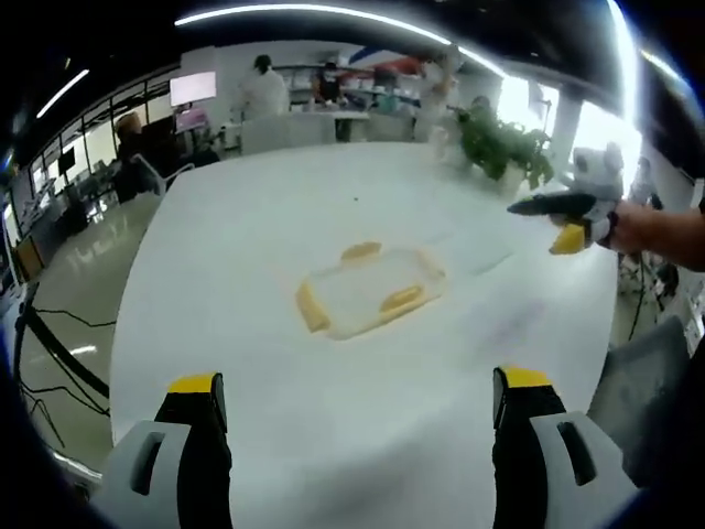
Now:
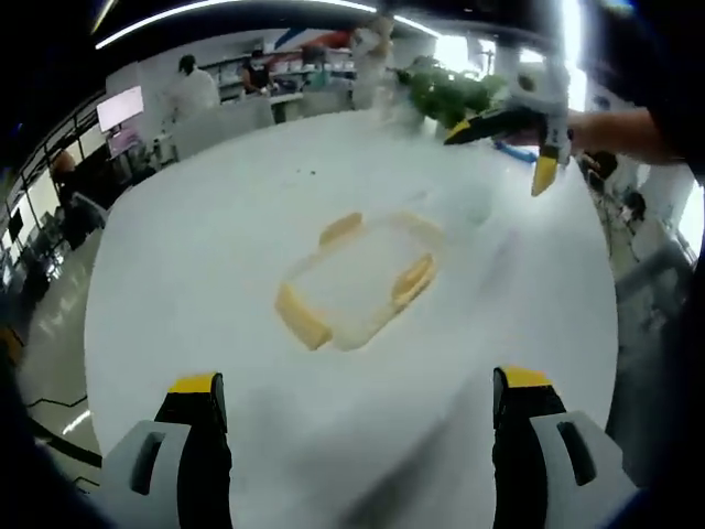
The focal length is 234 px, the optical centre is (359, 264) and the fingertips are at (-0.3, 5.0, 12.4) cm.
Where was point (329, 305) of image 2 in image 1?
[333, 304]
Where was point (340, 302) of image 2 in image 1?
[343, 305]
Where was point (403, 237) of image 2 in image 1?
[410, 269]
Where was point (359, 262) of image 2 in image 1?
[367, 280]
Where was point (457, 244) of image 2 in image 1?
[455, 284]
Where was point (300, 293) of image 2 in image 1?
[314, 291]
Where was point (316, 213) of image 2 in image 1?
[347, 234]
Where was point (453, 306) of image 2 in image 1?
[429, 330]
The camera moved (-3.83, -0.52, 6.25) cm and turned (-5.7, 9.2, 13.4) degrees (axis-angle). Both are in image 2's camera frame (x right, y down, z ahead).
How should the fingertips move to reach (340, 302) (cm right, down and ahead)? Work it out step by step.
In image 1: (343, 305)
Lens distortion: small
With the camera's turn undone = (343, 305) rotated by (5.7, -9.2, -13.4) degrees = (313, 289)
Disparity in x = 313 - 340 = -27 px
Pixels from centre = 313 - 359 = -46 px
Depth = (focal length × move right - pixels from centre × move ahead) / disparity = (234 × (-3.83) - (-46) × 6.25) / (-27) = (-896.22 - (-287.5)) / (-27) = -608.72 / (-27) = 22.5 cm
Right of the camera = (x - centre x) × depth / focal length = (340 - 359) × 22.5 / 234 = -1.8 cm
Down from the camera = (y - centre y) × depth / focal length = (302 - 264) × 22.5 / 234 = 3.7 cm
Offset = (right, down, depth) - fingertips = (-1.8, 3.7, 22.5) - (-0.3, 5.0, 12.4) = (-1.5, -1.3, 10.1) cm
Is that point where the fingertips would close? no
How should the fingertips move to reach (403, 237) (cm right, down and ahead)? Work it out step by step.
In image 1: (410, 269)
Lens distortion: small
With the camera's turn undone = (410, 269) rotated by (5.7, -9.2, -13.4) degrees = (369, 239)
Disparity in x = 369 - 403 = -34 px
Pixels from centre = 369 - 359 = 10 px
Depth = (focal length × move right - pixels from centre × move ahead) / disparity = (234 × (-3.83) - 10 × 6.25) / (-34) = (-896.22 - 62.5) / (-34) = -958.72 / (-34) = 28.2 cm
Right of the camera ≈ 5.4 cm
Down from the camera ≈ -3.4 cm
Offset = (right, down, depth) - fingertips = (5.4, -3.4, 28.2) - (-0.3, 5.0, 12.4) = (5.7, -8.4, 15.8) cm
Is that point where the fingertips would close? no
